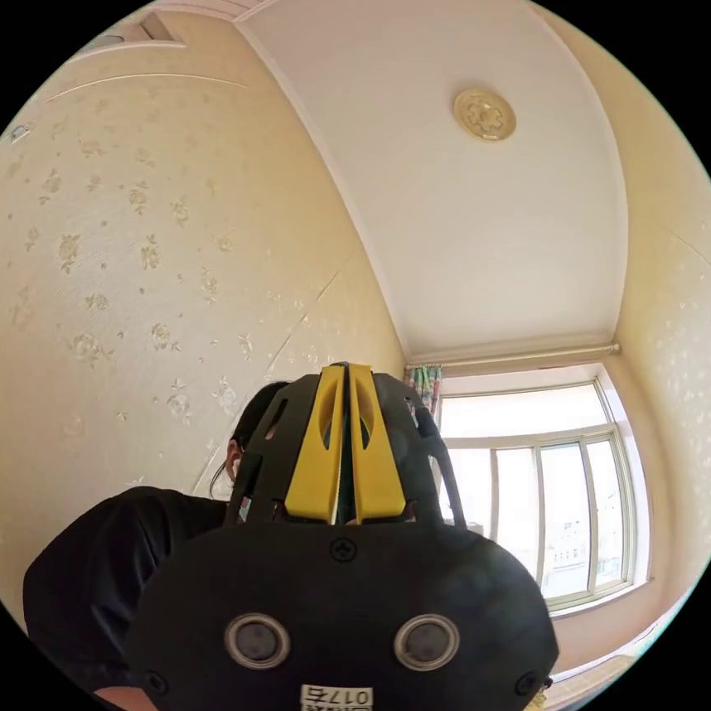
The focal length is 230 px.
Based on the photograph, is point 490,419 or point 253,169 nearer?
point 253,169

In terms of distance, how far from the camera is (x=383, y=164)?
1423 millimetres

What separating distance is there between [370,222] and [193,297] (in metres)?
1.616

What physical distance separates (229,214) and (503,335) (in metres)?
2.461

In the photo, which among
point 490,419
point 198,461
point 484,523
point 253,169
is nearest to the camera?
point 198,461

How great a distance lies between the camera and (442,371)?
2316mm

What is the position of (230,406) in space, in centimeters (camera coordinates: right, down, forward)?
(-44.2, 17.7, 73.7)

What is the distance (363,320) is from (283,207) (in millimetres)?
963

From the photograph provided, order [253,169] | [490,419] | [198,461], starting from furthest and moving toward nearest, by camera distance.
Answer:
[490,419]
[253,169]
[198,461]

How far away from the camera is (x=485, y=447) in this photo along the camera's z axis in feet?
5.829

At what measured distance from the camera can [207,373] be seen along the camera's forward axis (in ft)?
2.207

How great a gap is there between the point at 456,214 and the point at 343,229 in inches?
35.11

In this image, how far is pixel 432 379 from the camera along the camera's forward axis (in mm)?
2192

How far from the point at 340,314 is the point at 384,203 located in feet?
3.392

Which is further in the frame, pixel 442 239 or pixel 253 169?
pixel 442 239

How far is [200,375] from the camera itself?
648 mm

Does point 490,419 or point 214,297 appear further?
point 490,419

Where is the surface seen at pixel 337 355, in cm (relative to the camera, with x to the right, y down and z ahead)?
(-10.7, -0.3, 138.9)

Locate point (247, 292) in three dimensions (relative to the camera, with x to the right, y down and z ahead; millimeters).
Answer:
(-427, -254, 848)

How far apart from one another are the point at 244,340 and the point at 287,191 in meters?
0.910

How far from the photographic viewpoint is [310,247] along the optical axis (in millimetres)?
1239

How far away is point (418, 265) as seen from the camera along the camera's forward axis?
1936 mm

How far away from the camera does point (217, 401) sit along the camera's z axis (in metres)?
0.692
